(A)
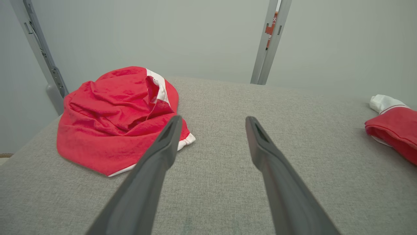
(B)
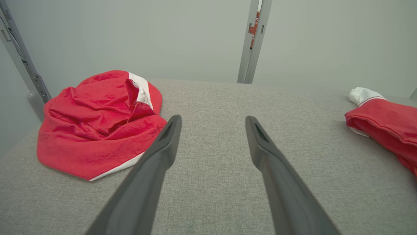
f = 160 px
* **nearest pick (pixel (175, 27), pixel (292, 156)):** Pixel (292, 156)
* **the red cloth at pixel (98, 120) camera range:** 24 centimeters
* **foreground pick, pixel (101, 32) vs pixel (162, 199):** Pixel (162, 199)
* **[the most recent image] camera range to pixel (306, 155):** 24 centimeters
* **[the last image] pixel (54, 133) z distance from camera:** 22 centimeters
